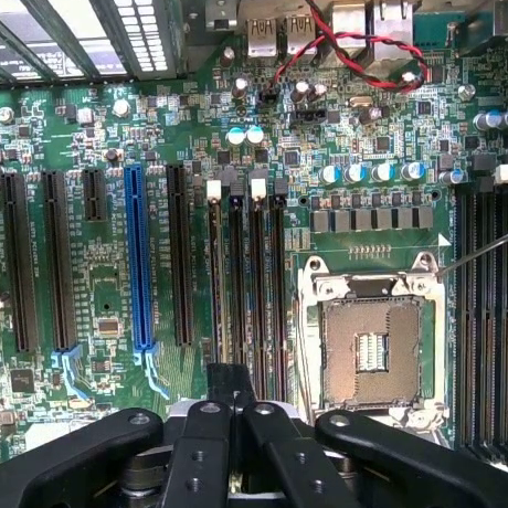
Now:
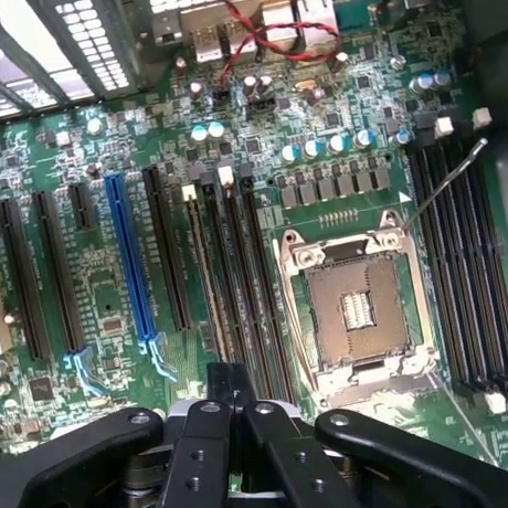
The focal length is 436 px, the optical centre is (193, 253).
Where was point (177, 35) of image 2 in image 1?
[231, 23]
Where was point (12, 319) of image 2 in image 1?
[2, 304]
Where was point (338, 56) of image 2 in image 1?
[404, 76]
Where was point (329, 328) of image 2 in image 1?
[338, 366]
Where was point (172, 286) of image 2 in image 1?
[179, 295]
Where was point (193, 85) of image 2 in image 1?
[239, 81]
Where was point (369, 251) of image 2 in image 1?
[395, 292]
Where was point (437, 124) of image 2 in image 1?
[498, 170]
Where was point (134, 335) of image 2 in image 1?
[130, 340]
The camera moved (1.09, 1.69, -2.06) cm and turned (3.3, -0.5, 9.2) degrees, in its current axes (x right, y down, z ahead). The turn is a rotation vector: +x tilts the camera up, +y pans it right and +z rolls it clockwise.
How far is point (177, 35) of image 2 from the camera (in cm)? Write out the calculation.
Same point in image 1: (231, 23)
Lens distortion: small
Corrected for the turn = (231, 23) rotated by (-3.3, 0.5, -9.2) degrees = (199, 51)
Parallax in x = 199 - 177 = 22 px
Pixels from centre = 199 - 193 = 6 px
Depth = (focal length × move right - pixels from centre × move ahead) / parallax = (436 × 1.09 - 6 × (-2.06)) / 22 = (475.24 - (-12.36)) / 22 = 487.6 / 22 = 22.2 cm
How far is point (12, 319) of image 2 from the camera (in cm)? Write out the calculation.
Same point in image 1: (2, 304)
Lens distortion: small
Corrected for the turn = (2, 304) rotated by (-3.3, 0.5, -9.2) degrees = (17, 359)
Parallax in y = 359 - 319 = 40 px
Pixels from centre = 359 - 253 = 106 px
Depth = (focal length × move down - pixels from centre × move ahead) / parallax = (436 × 1.69 - 106 × (-2.06)) / 40 = (736.84 - (-218.36)) / 40 = 955.2 / 40 = 23.9 cm
